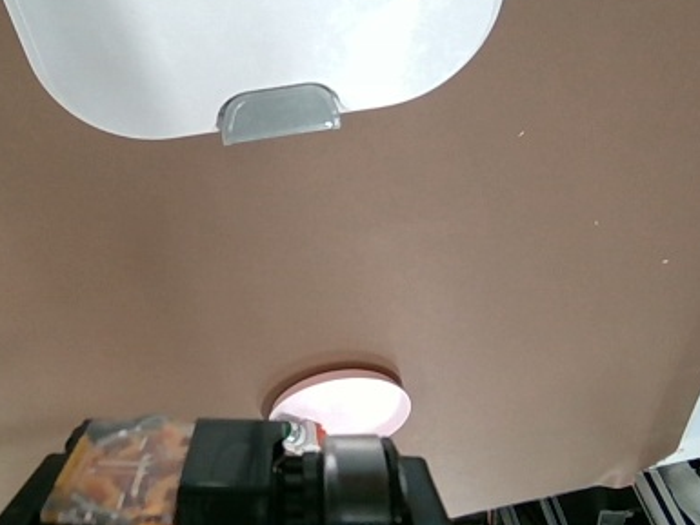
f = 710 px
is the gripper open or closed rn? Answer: Can't tell from this view whether the gripper is open or closed.
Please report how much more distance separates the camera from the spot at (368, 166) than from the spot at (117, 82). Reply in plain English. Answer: 0.29 m behind.
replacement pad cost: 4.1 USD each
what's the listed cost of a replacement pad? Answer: The replacement pad costs 4.1 USD each.
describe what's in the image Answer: A brown surface with a large rounded white object with a grey tab at the top, a pale pink disc near the bottom, and black gripper hardware along the bottom edge.
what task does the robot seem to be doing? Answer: Unclear, maybe tabletop handling
